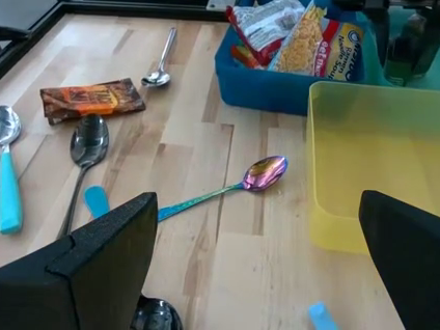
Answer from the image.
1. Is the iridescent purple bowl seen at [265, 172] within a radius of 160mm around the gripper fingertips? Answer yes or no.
no
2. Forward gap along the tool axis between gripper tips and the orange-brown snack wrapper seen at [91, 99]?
about 34cm
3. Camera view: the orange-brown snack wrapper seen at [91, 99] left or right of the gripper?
left
